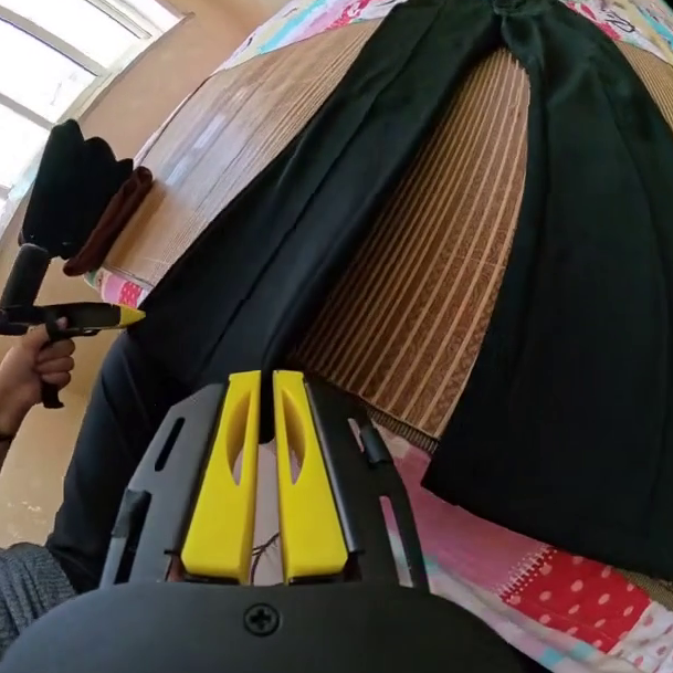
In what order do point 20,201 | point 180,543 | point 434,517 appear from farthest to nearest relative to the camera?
point 20,201, point 434,517, point 180,543

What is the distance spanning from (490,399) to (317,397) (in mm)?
143

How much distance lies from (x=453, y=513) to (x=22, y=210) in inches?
72.53

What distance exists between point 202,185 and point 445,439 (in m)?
0.56

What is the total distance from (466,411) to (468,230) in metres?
0.15

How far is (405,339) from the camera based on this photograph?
9.48 inches

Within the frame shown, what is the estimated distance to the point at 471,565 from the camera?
0.551 ft

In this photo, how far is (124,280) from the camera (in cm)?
52.1

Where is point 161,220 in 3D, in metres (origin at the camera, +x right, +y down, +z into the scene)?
(-0.336, -0.247, 0.542)

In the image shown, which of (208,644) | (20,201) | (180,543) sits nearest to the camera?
(208,644)

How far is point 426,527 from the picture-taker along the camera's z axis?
0.19 m

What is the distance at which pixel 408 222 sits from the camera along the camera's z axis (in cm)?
28.4

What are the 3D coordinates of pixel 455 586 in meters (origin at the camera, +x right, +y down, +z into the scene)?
(0.095, 0.167, 0.169)

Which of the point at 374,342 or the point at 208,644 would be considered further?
the point at 374,342

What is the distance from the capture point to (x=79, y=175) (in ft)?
1.72

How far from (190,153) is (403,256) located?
64.7cm

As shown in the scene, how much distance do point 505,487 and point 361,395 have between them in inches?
4.75

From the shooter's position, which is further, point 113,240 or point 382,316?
point 113,240

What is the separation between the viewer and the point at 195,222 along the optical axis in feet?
1.52

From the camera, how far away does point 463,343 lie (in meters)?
0.22

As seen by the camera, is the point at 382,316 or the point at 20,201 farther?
the point at 20,201

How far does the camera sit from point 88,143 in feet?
1.68

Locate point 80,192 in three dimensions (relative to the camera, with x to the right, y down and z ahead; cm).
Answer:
(-58.5, -38.1, 54.1)
